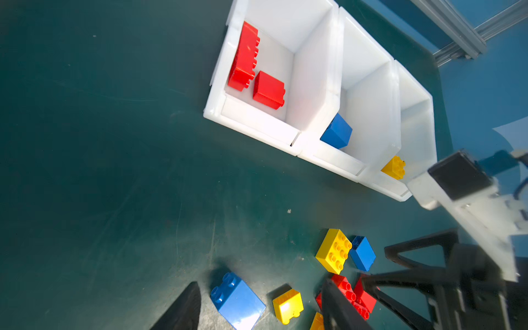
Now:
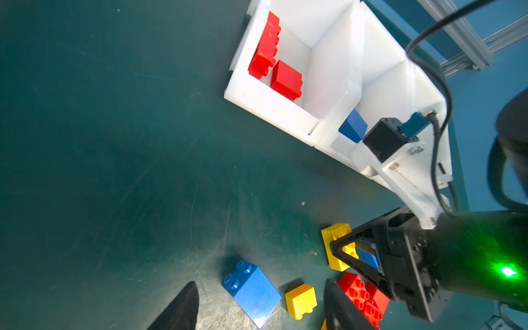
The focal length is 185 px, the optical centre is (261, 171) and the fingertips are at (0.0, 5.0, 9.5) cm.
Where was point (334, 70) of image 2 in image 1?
[314, 80]
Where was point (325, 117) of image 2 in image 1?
[306, 128]
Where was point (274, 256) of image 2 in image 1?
[261, 265]
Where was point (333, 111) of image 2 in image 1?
[313, 122]
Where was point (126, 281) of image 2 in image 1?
[116, 301]
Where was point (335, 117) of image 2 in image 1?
[316, 128]
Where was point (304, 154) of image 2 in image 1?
[287, 164]
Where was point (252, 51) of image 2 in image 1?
[228, 68]
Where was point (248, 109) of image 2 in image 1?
[228, 125]
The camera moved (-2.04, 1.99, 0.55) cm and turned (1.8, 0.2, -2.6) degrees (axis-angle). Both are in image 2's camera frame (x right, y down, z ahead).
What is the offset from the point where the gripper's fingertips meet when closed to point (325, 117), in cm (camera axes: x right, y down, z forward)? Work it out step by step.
Same point in image 1: (306, 128)
Lens distortion: small
With the camera's turn undone = (306, 128) rotated by (-1.8, -0.2, 2.6) degrees = (307, 136)
Disparity in y = 136 - 117 = 19 px
Pixels from centre = 136 - 171 = -35 px
Depth = (focal length · move down - pixels from centre · move ahead) / disparity = (185 · 1.99 - (-35) · 0.55) / 19 = (368.15 - (-19.25)) / 19 = 387.4 / 19 = 20.4 cm
Right of the camera ≈ 7.1 cm
Down from the camera ≈ -5.5 cm
From the fingertips = (right, down, depth) - fingertips = (7.1, -5.5, 20.4) - (0.0, 5.0, 9.5) = (7.1, -10.5, 10.9) cm
Between the fingers? no
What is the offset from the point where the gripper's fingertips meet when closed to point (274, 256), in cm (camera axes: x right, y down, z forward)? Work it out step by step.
Same point in image 1: (261, 265)
Lens distortion: small
With the camera's turn undone = (261, 265) rotated by (-1.8, -0.2, 2.6) degrees = (256, 272)
Disparity in x = 256 - 274 = -18 px
Pixels from centre = 256 - 261 = -5 px
Depth = (focal length · move right - pixels from centre · move ahead) / disparity = (185 · (-2.04) - (-5) · 0.55) / (-18) = (-377.4 - (-2.75)) / (-18) = -374.65 / (-18) = 20.8 cm
Right of the camera ≈ 1.5 cm
Down from the camera ≈ 9.0 cm
From the fingertips = (right, down, depth) - fingertips = (1.5, 9.0, 20.8) - (0.0, 5.0, 9.5) = (1.5, 4.0, 11.3) cm
Between the fingers? no
